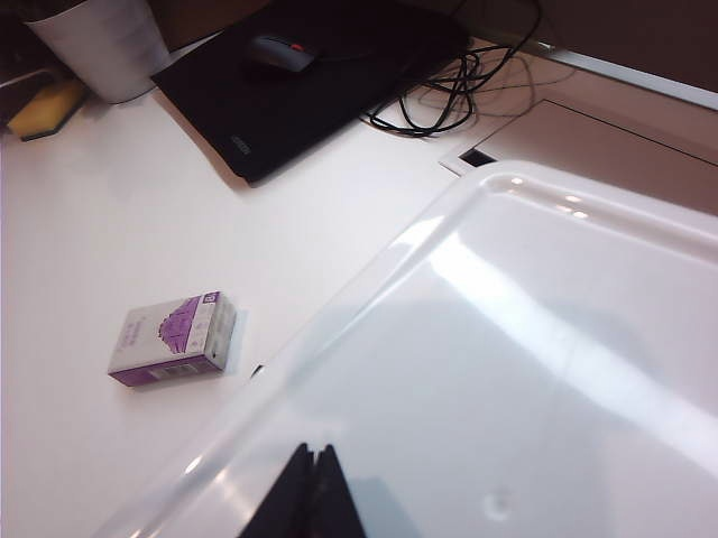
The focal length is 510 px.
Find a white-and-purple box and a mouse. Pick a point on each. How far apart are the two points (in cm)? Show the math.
White-and-purple box: pixel (175, 339), depth ~ 34.1 cm
Mouse: pixel (273, 50), depth ~ 56.5 cm
Gap across the image ~ 28.8 cm
Depth gap = 56.5 - 34.1 = 22.4 cm
Straight-line distance = sqrt(gap across the image**2 + depth gap**2) = sqrt(28.8**2 + 22.4**2) = 36.5 cm
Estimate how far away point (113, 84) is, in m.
0.711
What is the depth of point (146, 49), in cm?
71.0
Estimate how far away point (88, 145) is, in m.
0.672
